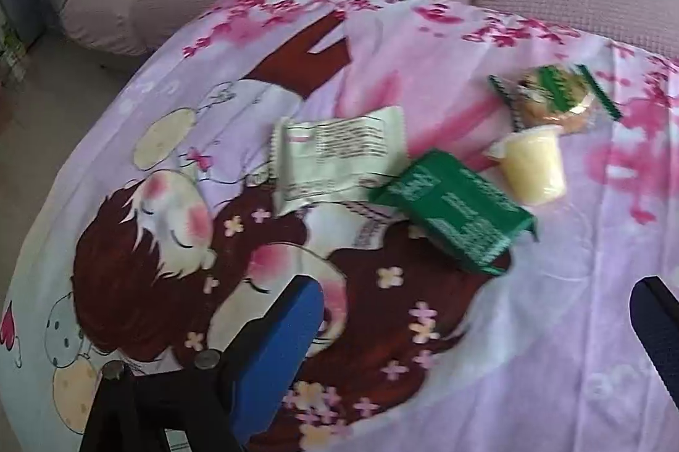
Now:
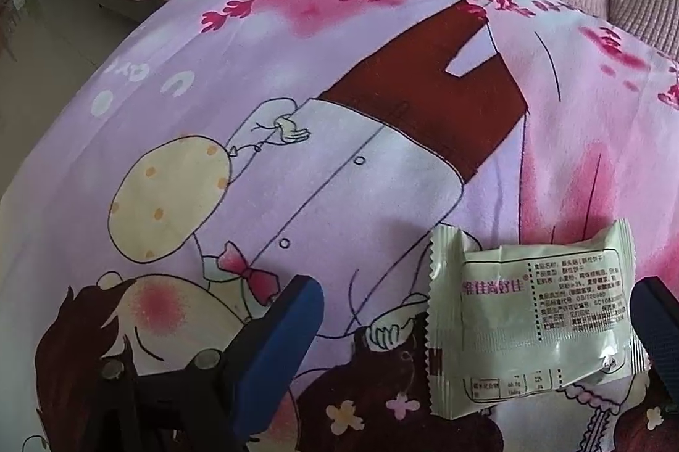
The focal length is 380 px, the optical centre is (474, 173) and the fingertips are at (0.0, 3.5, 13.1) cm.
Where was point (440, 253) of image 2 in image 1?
[278, 128]
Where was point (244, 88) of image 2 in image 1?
[205, 81]
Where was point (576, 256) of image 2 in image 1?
[346, 121]
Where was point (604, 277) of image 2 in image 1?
[362, 130]
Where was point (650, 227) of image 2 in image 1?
[427, 112]
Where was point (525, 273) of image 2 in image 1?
[317, 132]
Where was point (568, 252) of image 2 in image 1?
[343, 120]
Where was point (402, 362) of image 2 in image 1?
[263, 190]
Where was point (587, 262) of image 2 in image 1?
[352, 123]
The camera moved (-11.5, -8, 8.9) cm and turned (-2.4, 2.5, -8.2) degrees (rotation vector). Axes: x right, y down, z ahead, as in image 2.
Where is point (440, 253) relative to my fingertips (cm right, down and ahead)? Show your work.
In image 1: (278, 128)
Lens distortion: too large to triangulate
Estimated depth ≈ 11.7 cm
Right of the camera = (x - centre x) · depth / focal length = (440 - 474) · 11.7 / 380 = -1.0 cm
Down from the camera = (y - centre y) · depth / focal length = (253 - 173) · 11.7 / 380 = 2.5 cm
From the fingertips = (right, down, depth) - fingertips = (-1.0, 2.5, 11.7) - (0.0, 3.5, 13.1) = (-1.0, -1.0, -1.4) cm
Would the fingertips close on that exact spot? maybe
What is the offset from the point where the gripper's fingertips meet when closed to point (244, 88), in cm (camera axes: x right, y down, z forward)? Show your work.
In image 1: (205, 81)
Lens distortion: too large to triangulate
Estimated depth ≈ 15.3 cm
Right of the camera ≈ -10.9 cm
Down from the camera ≈ -4.1 cm
From the fingertips = (right, down, depth) - fingertips = (-10.9, -4.1, 15.3) - (0.0, 3.5, 13.1) = (-10.9, -7.6, 2.2) cm
Would the fingertips close on that exact spot? no
